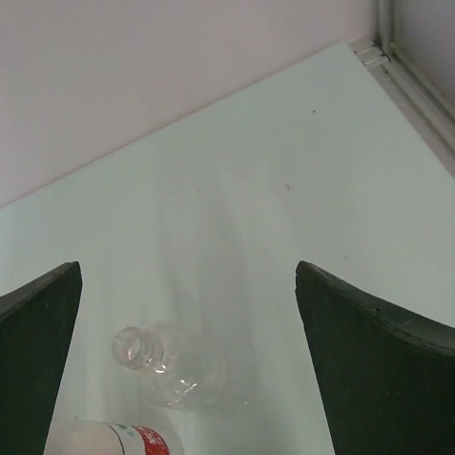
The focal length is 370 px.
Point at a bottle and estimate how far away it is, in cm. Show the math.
Pixel: (196, 369)
Edge pixels: (156, 403), (182, 327)
Apparent size = √((182 - 156)² + (403 - 327)²) = 80 px
Physical size ≈ 9.3 cm
Depth = focal length × physical size / apparent size = 370 × 9.3 / 80 = 43.0 cm
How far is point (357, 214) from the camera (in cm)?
44.8
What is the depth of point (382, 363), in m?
0.082
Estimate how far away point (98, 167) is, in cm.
71.0
